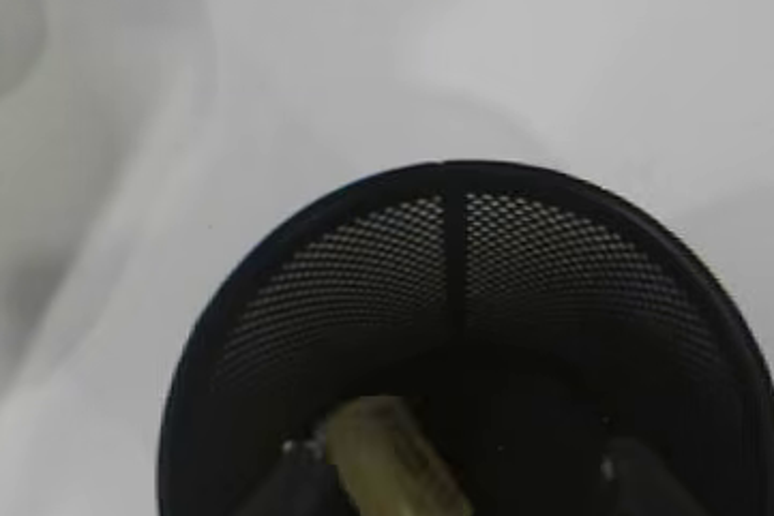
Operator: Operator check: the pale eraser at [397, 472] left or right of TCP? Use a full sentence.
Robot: Relative to the end effector, the pale eraser at [397, 472] falls on the left.
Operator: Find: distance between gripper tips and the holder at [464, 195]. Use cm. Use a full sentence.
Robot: Right now, the holder at [464, 195] is 5.0 centimeters from the gripper tips.
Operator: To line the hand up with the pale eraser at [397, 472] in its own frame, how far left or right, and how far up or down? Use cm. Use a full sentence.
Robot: Aligning the claw with the pale eraser at [397, 472] in the end effector's frame takes 1.1 centimeters left and 6.0 centimeters down.
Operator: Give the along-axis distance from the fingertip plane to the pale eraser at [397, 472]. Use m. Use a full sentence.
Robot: The remaining forward travel before the fingers are even with the pale eraser at [397, 472] is 0.082 meters.
